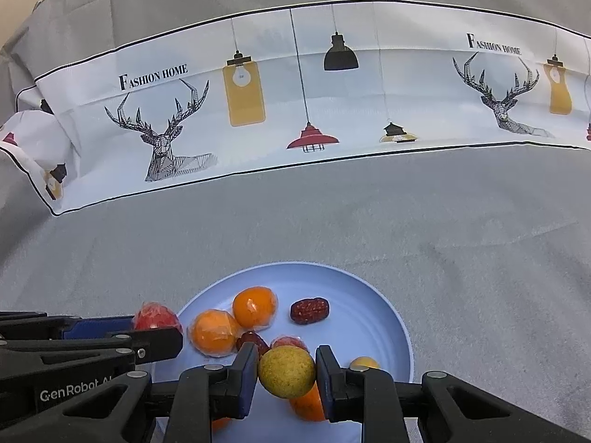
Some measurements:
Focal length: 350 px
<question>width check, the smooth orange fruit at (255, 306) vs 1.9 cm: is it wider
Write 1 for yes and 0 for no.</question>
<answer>1</answer>
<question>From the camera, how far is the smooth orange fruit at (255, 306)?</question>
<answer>0.288 m</answer>
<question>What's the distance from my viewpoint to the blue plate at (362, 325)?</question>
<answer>0.286 m</answer>
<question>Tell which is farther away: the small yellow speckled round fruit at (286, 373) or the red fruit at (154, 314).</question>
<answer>The red fruit</answer>
